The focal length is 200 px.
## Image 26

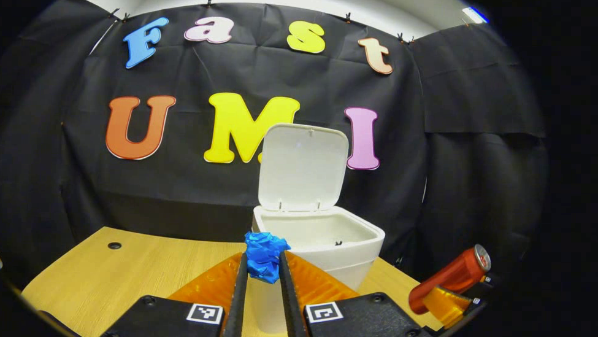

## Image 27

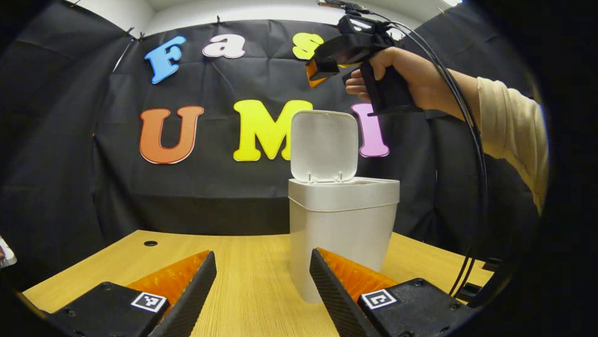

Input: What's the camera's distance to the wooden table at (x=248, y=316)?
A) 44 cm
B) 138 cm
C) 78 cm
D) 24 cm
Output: D
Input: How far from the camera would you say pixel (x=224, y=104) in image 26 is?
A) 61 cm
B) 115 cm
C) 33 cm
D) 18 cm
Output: A
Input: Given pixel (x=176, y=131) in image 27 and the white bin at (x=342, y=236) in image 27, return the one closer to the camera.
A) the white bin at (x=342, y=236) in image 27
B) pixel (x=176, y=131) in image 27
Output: A
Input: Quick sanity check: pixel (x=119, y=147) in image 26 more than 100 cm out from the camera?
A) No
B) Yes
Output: A
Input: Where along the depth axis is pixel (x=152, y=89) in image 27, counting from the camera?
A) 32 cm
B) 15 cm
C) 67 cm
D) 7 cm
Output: C
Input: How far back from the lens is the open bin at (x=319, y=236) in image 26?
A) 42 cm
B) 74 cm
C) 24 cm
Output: A
